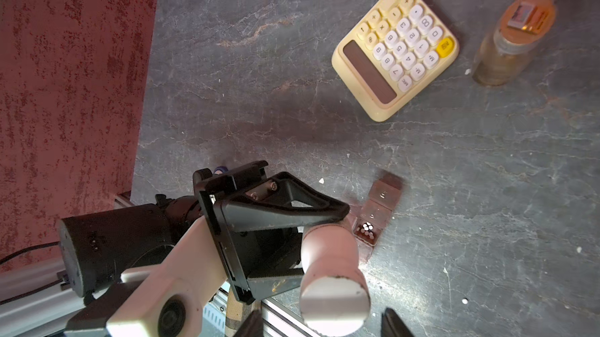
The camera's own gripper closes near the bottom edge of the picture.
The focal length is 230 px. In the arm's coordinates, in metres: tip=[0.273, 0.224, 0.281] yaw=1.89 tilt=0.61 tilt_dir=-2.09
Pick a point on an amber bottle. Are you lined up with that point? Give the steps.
Amber bottle: pixel (509, 45)
Where the gripper would land if it went straight down: (322, 318)
Error right in the picture ≈ 0.109 m
Error up in the picture ≈ 0.171 m
Picture right, in the arm's axes = (cos(yaw), sin(yaw)) = (cos(1.89), sin(1.89)) = (-0.314, 0.949)
Picture up, in the arm's axes = (-sin(yaw), cos(yaw)) = (-0.949, -0.314)
Move = error right × picture right + error up × picture up = 0.109 × (-0.314, 0.949) + 0.171 × (-0.949, -0.314) = (-0.197, 0.050) m
New position = tip + move = (0.273, 0.224) + (-0.197, 0.050) = (0.076, 0.274) m
Distance to move = √((-0.197)² + 0.050²) = 0.203 m
Lined up (within 0.02 m)? 0.203 ≥ 0.02, so no
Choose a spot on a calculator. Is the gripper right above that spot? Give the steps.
Calculator: pixel (394, 59)
Where the gripper would land if it went straight down: (322, 318)
Error right in the picture ≈ 0.005 m
Error up in the picture ≈ 0.215 m
Picture right, in the arm's axes = (cos(yaw), sin(yaw)) = (cos(1.89), sin(1.89)) = (-0.314, 0.949)
Picture up, in the arm's axes = (-sin(yaw), cos(yaw)) = (-0.949, -0.314)
Move = error right × picture right + error up × picture up = 0.005 × (-0.314, 0.949) + 0.215 × (-0.949, -0.314) = (-0.206, -0.063) m
New position = tip + move = (0.273, 0.224) + (-0.206, -0.063) = (0.067, 0.161) m
Distance to move = √((-0.206)² + (-0.063)²) = 0.215 m
Lined up (within 0.02 m)? 0.215 ≥ 0.02, so no
